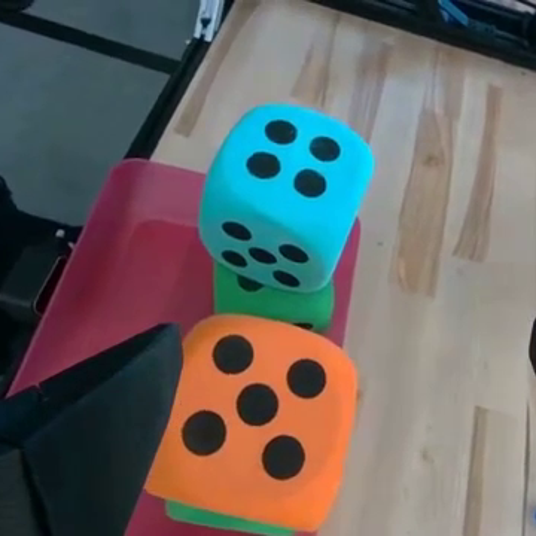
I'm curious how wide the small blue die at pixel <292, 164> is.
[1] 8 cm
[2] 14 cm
1
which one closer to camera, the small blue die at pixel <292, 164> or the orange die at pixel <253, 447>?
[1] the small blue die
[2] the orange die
2
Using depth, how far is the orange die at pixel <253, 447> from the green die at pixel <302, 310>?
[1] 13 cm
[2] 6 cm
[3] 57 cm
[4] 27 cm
1
